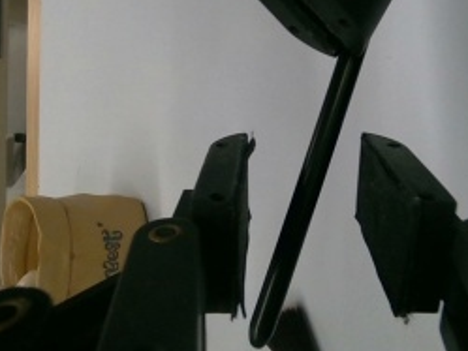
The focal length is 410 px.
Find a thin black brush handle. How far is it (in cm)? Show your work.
Pixel: (348, 64)
Edges: (256, 346), (352, 54)
Apparent size = sqrt((352 - 256)^2 + (346 - 54)^2) = 307 px
Physical size ≈ 6.8 cm
Depth = focal length * physical size / apparent size = 410 * 6.8 / 307 = 9.1 cm
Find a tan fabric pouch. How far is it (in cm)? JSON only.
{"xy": [66, 233], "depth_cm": 25.1}
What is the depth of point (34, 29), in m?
0.515
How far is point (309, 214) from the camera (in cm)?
9.4
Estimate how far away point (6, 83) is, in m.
1.376
